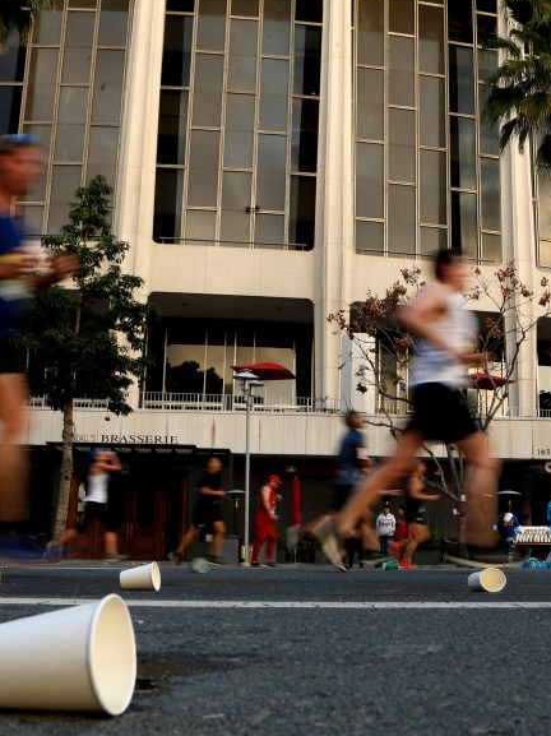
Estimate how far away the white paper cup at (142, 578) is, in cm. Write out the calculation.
Edges: (118, 576), (161, 576)
Real size ≈ 35.4 cm
Size in the image = 161 − 118 = 43 px
Focal length ≈ 930 px
Depth = focal length × real size ÷ size in the image = 930 × 35.4 ÷ 43 = 765.6 cm
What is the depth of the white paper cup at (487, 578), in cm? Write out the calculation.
Edges: (466, 581), (506, 580)
Real size ≈ 34.9 cm
Size in the image = √((506 − 466)² + (581 − 580)²) = 40 px
Depth = focal length × real size ÷ size in the image = 930 × 34.9 ÷ 40 = 811.4 cm
